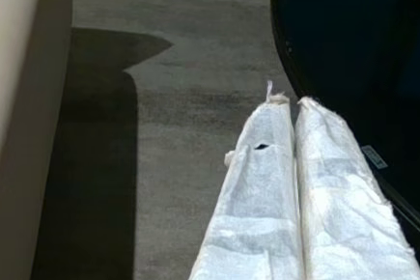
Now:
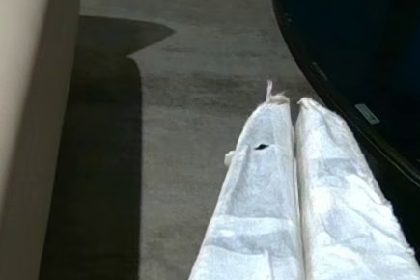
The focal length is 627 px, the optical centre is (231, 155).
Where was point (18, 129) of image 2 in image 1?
out of view
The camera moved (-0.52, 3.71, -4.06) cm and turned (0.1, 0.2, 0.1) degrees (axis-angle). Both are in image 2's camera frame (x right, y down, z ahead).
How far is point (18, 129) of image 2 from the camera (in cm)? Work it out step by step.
Same point in image 1: out of view, so can't triangulate
Depth by eye ≈ 48.8 cm
